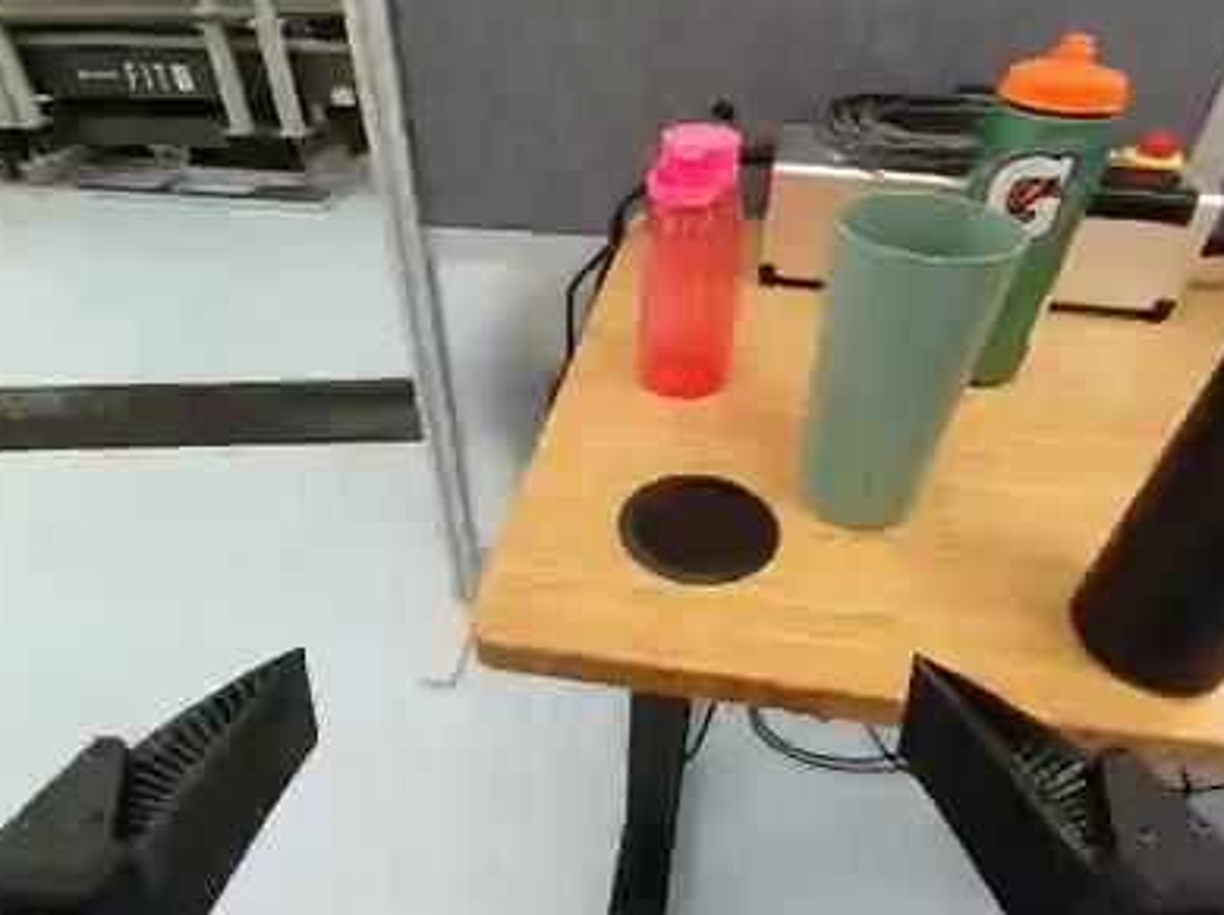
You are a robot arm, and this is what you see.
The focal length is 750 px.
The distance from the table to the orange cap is 39.9 centimeters.
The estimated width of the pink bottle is 6.2 centimeters.
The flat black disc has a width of 9.3 centimeters.
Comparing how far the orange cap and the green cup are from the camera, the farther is the orange cap.
